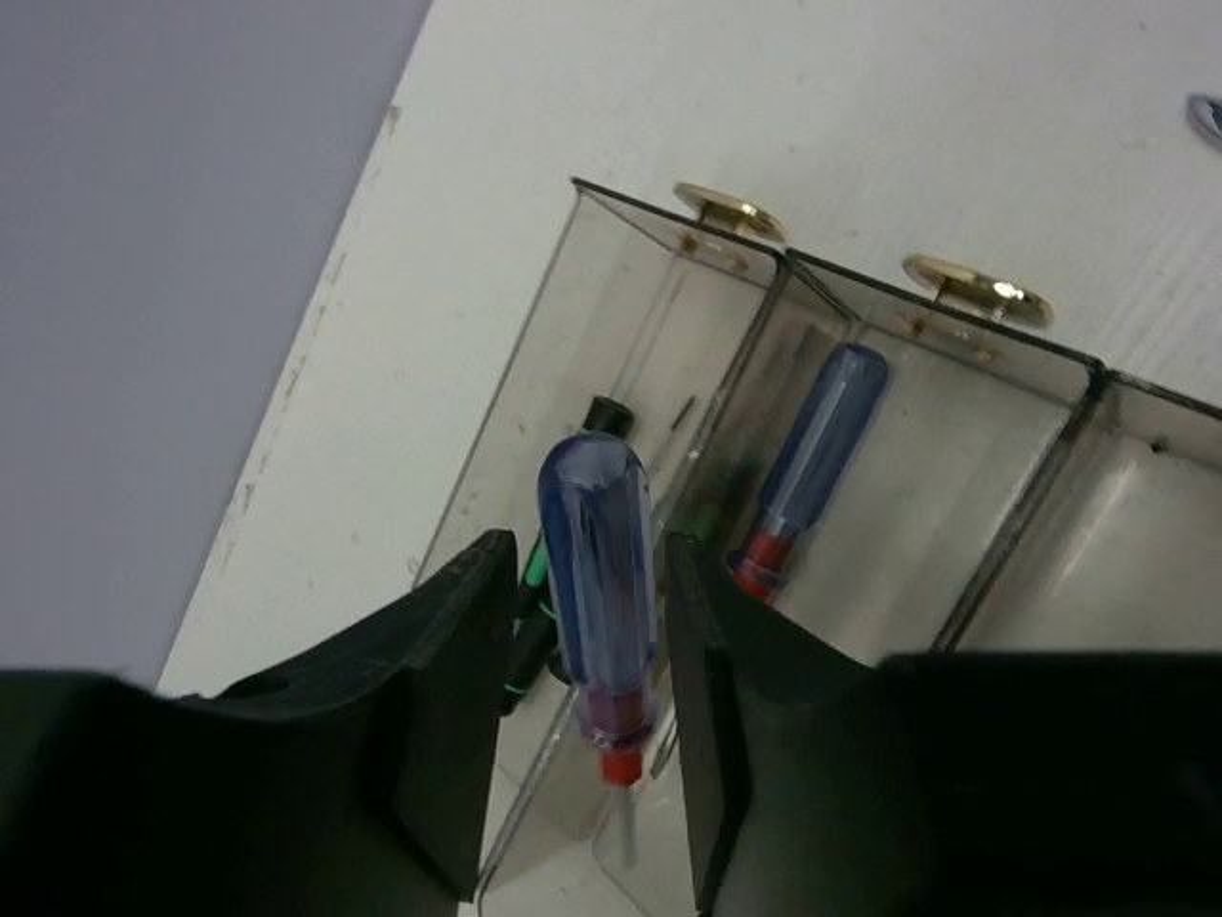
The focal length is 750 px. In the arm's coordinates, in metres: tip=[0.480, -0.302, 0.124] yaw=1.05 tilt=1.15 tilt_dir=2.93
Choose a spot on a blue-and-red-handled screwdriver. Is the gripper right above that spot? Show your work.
Blue-and-red-handled screwdriver: pixel (600, 574)
Going straight down, the gripper lands at: (789, 564)
Error right in the picture ≈ 0.012 m, ignoring height (the point only appears left of the landing spot because of the viewpoint)
Error up in the picture ≈ -0.006 m
Picture right, in the arm's axes = (cos(yaw), sin(yaw)) = (cos(1.05), sin(1.05)) = (0.498, 0.867)
Picture up, in the arm's axes = (-sin(yaw), cos(yaw)) = (-0.867, 0.498)
Move = error right × picture right + error up × picture up = 0.012 × (0.498, 0.867) + (-0.006) × (-0.867, 0.498) = (0.011, 0.007) m
New position = tip + move = (0.480, -0.302) + (0.011, 0.007) = (0.491, -0.295) m
Length of the move = √(0.011² + 0.007²) = 0.013 m
Lined up (within 0.02 m)? 0.013 < 0.02, so yes
